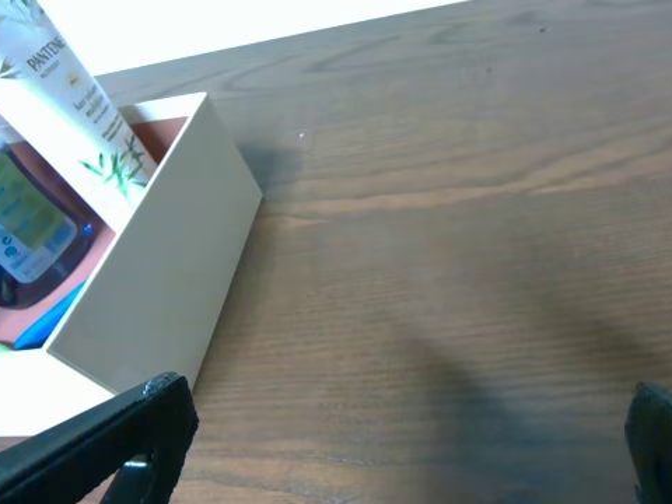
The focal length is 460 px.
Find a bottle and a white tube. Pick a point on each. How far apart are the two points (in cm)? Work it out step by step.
Bottle: at (25, 240), depth ≈ 31.0 cm
White tube: at (48, 97), depth ≈ 24.0 cm
Gap across the image ≈ 10.3 cm
Depth gap = 31.0 − 24.0 = 7.0 cm
Straight-line distance = √(gap across the image² + depth gap²) = √(10.3² + 7.0²) = 12.5 cm
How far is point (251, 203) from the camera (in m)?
0.344
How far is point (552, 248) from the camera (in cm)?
27.6
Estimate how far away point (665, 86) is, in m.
0.358
